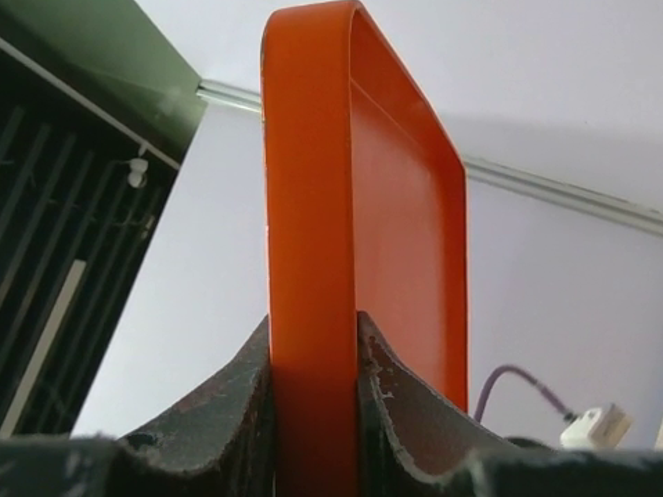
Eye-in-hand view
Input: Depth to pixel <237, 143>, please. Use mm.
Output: From where the picture was taken, pixel <237, 143> is about 1136 mm away.
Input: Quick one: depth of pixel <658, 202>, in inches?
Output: In camera coordinates, pixel <658, 202> has a depth of 35.5 in.
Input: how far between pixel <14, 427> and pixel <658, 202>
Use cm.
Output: In the real scene, pixel <14, 427> and pixel <658, 202> are separated by 272.1 cm, point to point.
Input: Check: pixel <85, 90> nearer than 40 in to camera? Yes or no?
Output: no
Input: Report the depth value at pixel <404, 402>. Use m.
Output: The camera is separated from pixel <404, 402> by 0.089 m.
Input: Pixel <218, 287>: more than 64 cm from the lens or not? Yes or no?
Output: yes
